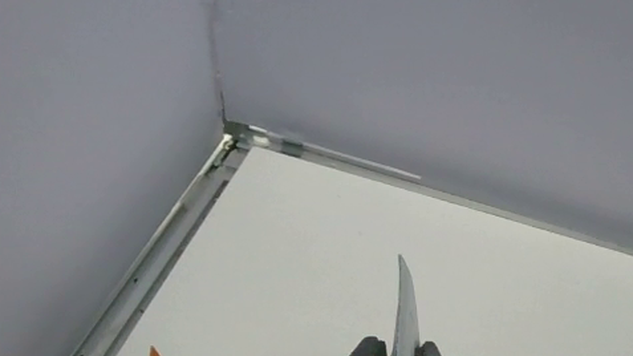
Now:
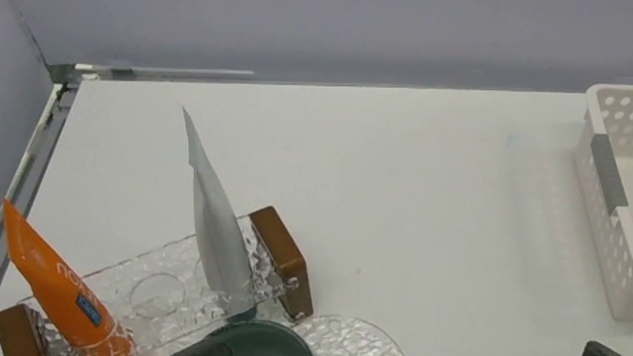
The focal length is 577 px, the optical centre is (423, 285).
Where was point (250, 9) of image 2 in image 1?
[441, 122]
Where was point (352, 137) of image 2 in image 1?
[508, 284]
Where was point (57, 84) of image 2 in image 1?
[227, 135]
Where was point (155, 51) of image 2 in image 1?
[332, 133]
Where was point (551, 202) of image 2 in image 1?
out of view
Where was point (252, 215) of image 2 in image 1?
out of view
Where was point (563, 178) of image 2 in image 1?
out of view
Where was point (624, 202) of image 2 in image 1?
out of view
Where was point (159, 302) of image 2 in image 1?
out of view
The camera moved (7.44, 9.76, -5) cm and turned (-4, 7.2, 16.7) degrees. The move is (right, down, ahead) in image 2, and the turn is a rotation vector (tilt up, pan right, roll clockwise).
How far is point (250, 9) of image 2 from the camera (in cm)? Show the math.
In image 1: (441, 122)
Lens distortion: small
Without the rotation = (441, 122) rotated by (4, -7.2, -16.7) degrees = (314, 89)
Disparity in y = 89 - 9 = 80 px
Pixels from centre = 89 - 285 = -196 px
Depth = (focal length · move down - pixels from centre · move ahead) / disparity = (577 · 9.76 - (-196) · (-5)) / 80 = (5631.52 - 980) / 80 = 4651.52 / 80 = 58.1 cm
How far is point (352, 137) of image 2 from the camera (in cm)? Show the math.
In image 1: (508, 284)
Lens distortion: small
Without the rotation = (508, 284) rotated by (4, -7.2, -16.7) degrees = (426, 231)
Disparity in y = 231 - 137 = 94 px
Pixels from centre = 231 - 285 = -54 px
Depth = (focal length · move down - pixels from centre · move ahead) / disparity = (577 · 9.76 - (-54) · (-5)) / 94 = (5631.52 - 270) / 94 = 5361.52 / 94 = 57.0 cm
